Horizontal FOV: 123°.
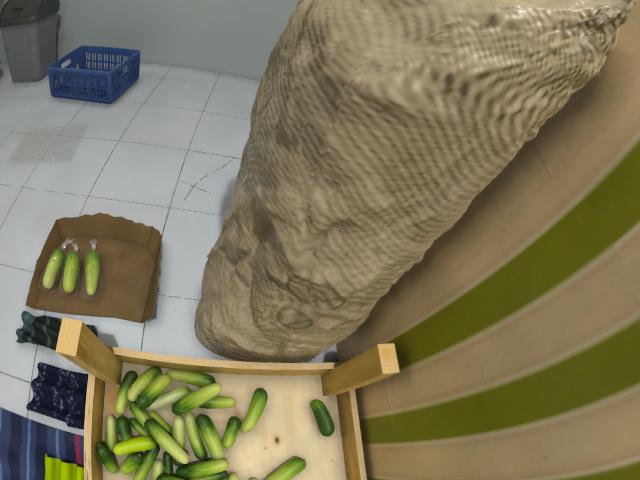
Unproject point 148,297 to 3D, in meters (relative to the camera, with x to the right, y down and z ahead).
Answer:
(-0.436, 0.146, 0.660)

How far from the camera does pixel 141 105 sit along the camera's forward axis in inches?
42.78

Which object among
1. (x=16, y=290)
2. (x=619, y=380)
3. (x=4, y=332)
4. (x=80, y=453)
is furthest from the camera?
(x=16, y=290)

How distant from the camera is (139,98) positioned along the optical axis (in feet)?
3.643

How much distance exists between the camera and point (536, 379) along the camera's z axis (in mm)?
265

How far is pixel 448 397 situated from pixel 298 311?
285 millimetres

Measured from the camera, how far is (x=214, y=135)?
113.0 cm

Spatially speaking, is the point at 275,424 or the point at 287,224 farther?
the point at 275,424

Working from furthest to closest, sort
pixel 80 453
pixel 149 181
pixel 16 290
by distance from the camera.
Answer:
pixel 149 181 → pixel 16 290 → pixel 80 453

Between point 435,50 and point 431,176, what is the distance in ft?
0.430

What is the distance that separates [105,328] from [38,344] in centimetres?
19.5

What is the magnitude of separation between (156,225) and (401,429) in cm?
83.3

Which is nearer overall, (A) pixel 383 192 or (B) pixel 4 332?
(A) pixel 383 192

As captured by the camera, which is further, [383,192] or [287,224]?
[287,224]

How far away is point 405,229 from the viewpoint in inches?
14.05

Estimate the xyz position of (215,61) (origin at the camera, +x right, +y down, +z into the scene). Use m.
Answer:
(-0.595, -1.016, 1.408)

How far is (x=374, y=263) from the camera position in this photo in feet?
1.297

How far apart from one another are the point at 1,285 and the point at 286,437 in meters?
0.884

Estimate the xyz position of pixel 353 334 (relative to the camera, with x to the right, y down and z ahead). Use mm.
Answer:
(84, 237, 717)

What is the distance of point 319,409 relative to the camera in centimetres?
62.6

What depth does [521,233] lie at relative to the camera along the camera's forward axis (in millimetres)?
328

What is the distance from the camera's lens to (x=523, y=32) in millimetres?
167

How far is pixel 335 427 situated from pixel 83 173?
1.119 metres
